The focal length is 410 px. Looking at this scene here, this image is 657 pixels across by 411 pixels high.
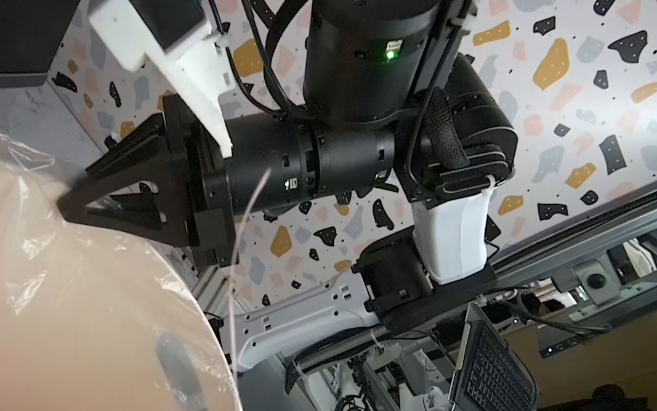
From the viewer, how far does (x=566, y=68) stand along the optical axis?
694 millimetres

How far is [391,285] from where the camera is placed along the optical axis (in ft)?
1.60

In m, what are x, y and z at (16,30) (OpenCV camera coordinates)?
(-0.258, -0.137, 0.316)

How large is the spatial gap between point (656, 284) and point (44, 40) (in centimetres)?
77.2

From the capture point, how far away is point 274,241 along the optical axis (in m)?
0.82

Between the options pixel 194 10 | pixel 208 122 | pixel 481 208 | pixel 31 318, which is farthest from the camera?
pixel 481 208

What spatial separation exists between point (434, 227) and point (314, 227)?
422 mm

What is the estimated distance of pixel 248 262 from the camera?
2.749ft

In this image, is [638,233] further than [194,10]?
Yes

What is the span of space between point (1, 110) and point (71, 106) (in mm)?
211

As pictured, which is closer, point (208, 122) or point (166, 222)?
point (208, 122)

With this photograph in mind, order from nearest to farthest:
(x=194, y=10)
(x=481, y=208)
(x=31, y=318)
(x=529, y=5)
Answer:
(x=194, y=10), (x=31, y=318), (x=481, y=208), (x=529, y=5)

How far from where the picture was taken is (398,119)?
0.24 meters

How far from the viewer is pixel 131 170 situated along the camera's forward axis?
22.0cm

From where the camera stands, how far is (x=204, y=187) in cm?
21.6

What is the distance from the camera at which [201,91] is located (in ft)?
0.69

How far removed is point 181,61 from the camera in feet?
0.64

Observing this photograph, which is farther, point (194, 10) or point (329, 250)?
point (329, 250)

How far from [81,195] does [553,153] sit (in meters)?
0.70

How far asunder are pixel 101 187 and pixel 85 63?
0.65 meters

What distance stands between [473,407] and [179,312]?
0.59 meters

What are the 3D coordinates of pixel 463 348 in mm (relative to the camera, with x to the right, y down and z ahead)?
(207, 216, 694)

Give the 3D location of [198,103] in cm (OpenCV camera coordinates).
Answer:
(-6.7, -4.8, 20.8)
